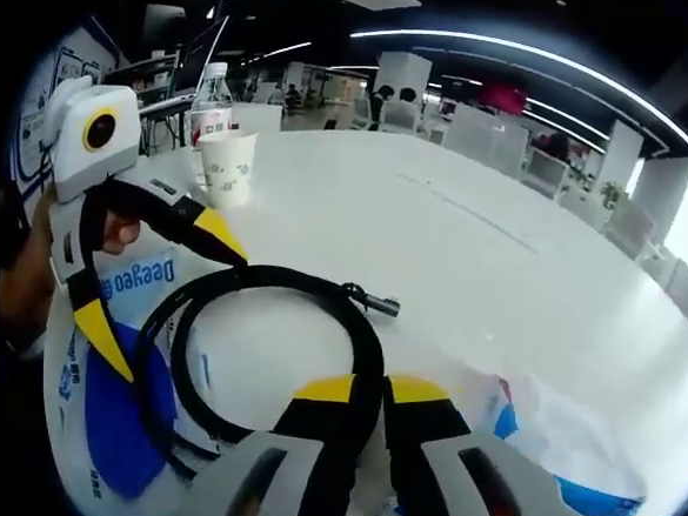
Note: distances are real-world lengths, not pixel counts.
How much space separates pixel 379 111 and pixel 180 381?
3.461 metres

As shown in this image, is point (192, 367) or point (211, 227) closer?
point (192, 367)

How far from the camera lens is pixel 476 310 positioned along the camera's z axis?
18.5 centimetres

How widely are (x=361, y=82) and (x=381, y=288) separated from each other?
18.411 ft

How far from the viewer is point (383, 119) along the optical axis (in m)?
2.714

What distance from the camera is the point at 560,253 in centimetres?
30.7

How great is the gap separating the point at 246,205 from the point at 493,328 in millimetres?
292

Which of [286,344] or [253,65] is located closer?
[286,344]

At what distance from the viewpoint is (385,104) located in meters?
2.637

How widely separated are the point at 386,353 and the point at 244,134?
0.939 feet

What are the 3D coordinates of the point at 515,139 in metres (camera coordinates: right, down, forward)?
(0.947, -0.690, 1.047)

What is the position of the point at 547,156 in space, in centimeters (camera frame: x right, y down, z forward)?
(190.9, -100.5, 164.9)

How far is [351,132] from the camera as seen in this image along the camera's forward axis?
0.827 m

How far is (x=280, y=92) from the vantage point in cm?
433.3

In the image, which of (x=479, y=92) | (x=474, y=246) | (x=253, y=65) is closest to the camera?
(x=474, y=246)

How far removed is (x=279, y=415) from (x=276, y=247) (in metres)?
0.150

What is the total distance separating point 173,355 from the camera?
0.111m

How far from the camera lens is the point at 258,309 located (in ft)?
0.534

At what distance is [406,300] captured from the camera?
7.45 inches

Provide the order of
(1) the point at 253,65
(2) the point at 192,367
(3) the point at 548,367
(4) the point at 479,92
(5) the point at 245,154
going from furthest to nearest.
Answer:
1. (1) the point at 253,65
2. (4) the point at 479,92
3. (5) the point at 245,154
4. (3) the point at 548,367
5. (2) the point at 192,367

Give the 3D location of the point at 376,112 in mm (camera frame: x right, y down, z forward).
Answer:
(393, -1948, 2901)

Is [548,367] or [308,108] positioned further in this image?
[308,108]

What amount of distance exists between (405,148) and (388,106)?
248.5 cm
